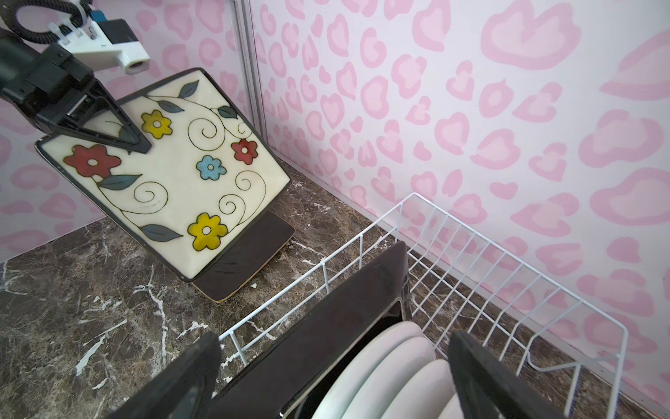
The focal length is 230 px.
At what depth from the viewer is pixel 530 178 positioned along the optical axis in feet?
1.15

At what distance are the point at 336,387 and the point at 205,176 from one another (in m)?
0.30

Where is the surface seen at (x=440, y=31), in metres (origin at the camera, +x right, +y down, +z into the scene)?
(0.160, -0.247, 0.347)

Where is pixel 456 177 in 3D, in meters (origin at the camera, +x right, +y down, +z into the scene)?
(0.224, -0.055, 0.425)

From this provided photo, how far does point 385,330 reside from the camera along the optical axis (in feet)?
0.71

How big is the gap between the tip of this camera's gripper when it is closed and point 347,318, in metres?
0.11

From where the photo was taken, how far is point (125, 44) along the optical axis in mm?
284

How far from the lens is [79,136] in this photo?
252 millimetres

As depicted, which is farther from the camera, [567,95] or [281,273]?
[281,273]

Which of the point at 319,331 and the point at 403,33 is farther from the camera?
the point at 403,33

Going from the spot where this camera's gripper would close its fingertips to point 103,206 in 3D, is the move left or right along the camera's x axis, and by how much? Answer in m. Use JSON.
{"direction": "left", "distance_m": 0.268}

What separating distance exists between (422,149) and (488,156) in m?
0.11

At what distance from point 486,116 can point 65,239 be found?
2.671ft

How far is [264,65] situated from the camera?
2.093 ft

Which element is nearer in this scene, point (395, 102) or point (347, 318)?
point (347, 318)

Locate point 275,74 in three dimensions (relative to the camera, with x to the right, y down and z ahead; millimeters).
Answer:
(-153, -338, 624)

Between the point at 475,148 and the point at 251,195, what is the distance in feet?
1.21

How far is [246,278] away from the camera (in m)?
0.43

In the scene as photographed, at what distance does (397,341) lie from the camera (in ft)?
0.71

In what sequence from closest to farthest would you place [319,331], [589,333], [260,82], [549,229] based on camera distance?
[319,331]
[549,229]
[589,333]
[260,82]

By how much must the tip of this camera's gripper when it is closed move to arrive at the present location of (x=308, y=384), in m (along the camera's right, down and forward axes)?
(-0.018, 0.069, 0.078)

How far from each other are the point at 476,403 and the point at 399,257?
0.16 metres

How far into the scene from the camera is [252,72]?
0.66m

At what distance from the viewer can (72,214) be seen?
535 mm

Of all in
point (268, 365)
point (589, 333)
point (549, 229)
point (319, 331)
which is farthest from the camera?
point (589, 333)

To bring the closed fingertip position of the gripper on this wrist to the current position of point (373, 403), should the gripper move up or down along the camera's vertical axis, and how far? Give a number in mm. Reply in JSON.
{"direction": "down", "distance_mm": 89}

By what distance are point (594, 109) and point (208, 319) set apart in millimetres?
604
